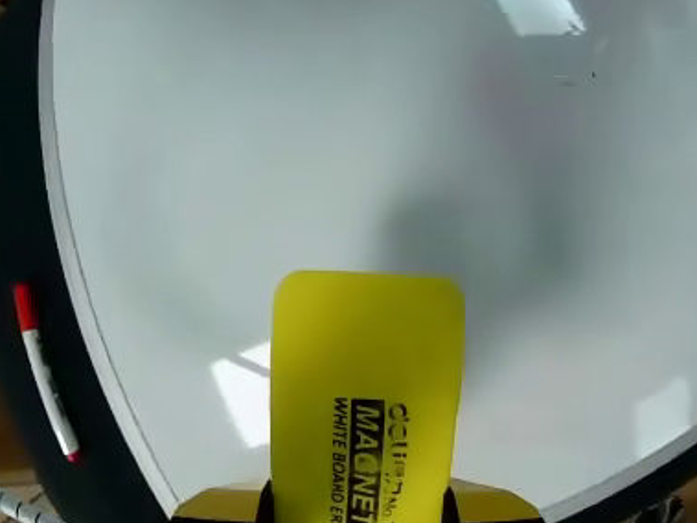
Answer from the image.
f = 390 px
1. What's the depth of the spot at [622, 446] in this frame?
Around 18.9 cm
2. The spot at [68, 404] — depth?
Around 22.3 cm
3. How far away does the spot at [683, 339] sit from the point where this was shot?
Around 18.5 cm
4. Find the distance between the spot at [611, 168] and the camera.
Around 19.0 cm
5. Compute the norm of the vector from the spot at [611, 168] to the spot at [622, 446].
Around 18.0 cm
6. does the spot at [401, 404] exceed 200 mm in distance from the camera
No
